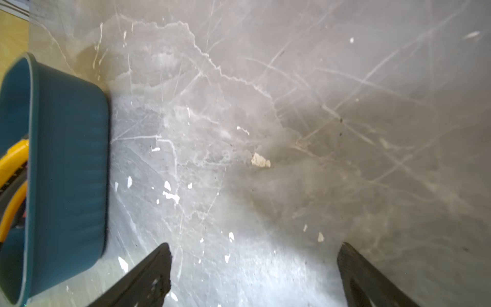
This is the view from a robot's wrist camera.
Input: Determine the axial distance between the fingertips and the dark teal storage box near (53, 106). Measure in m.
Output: 0.114 metres from the fingertips.
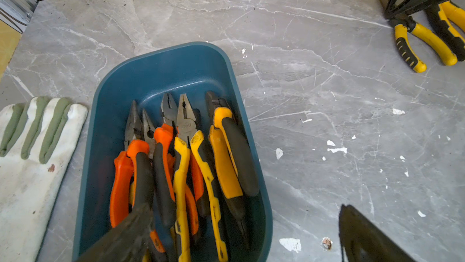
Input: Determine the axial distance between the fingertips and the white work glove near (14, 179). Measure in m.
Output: 0.116 metres from the fingertips.
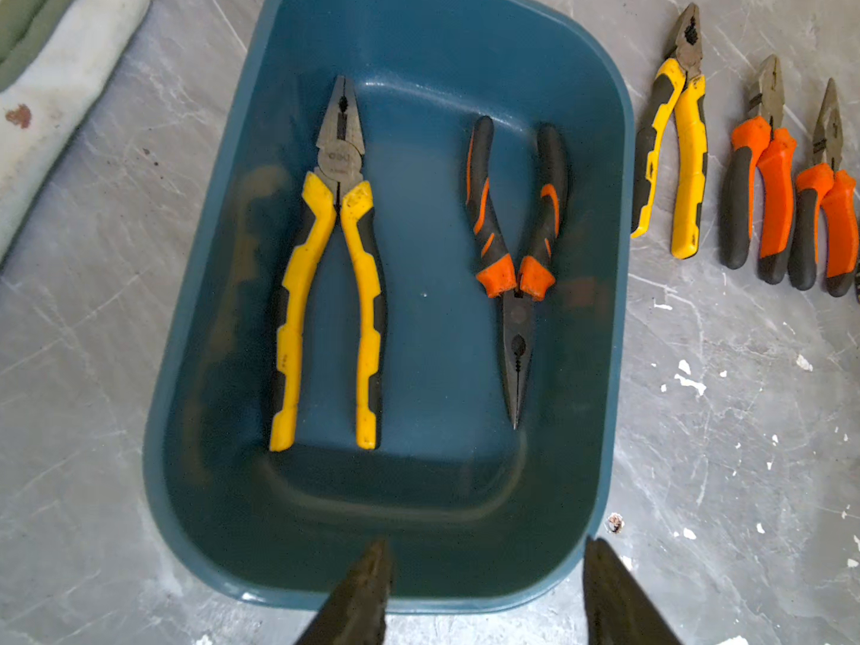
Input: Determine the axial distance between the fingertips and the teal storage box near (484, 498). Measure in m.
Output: 0.086 metres from the fingertips.
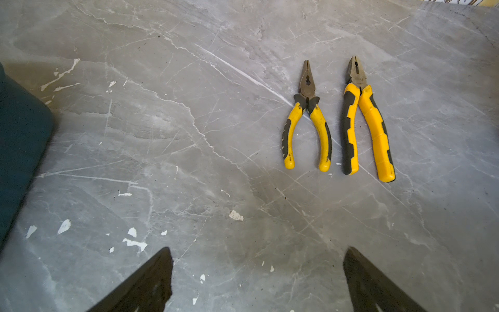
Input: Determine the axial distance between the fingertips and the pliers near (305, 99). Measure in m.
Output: 0.177 metres from the fingertips.
